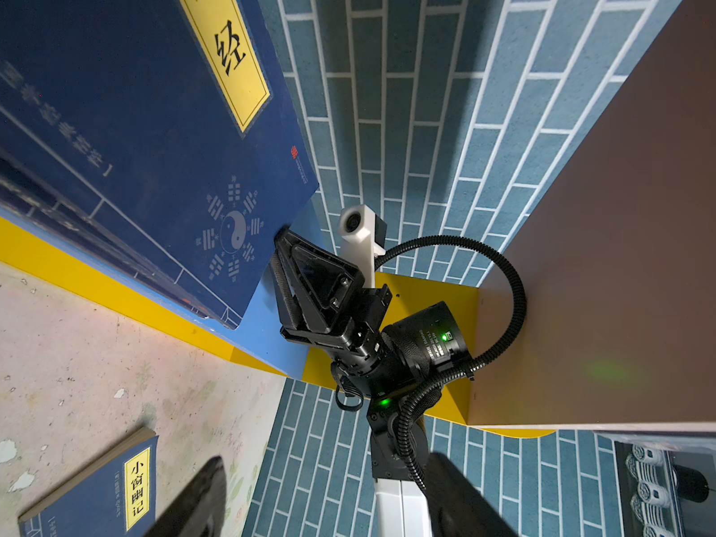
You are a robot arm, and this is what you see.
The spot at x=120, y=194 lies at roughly 10.5 cm from the camera.
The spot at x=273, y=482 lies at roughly 75.1 cm from the camera.
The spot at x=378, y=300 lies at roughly 23.2 cm from the camera.
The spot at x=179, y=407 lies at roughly 39.1 cm from the camera.
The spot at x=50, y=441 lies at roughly 22.9 cm from the camera.
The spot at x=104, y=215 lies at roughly 10.0 cm from the camera.
